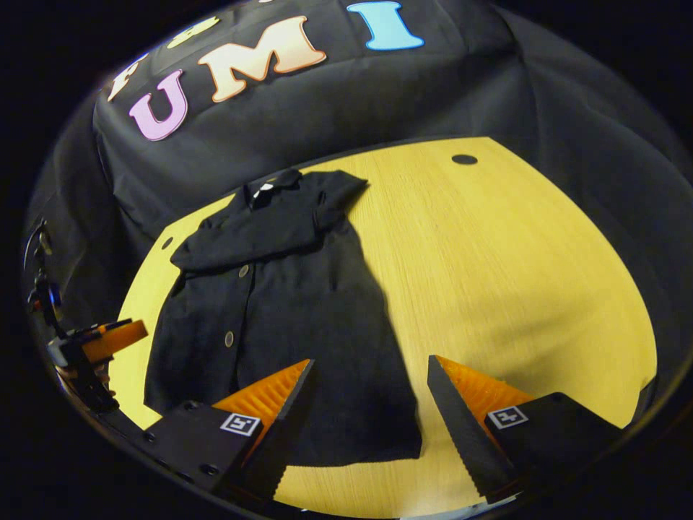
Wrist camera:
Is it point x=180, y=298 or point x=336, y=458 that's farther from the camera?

point x=180, y=298

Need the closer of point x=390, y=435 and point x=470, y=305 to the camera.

point x=390, y=435

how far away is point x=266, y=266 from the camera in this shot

about 31.4 cm

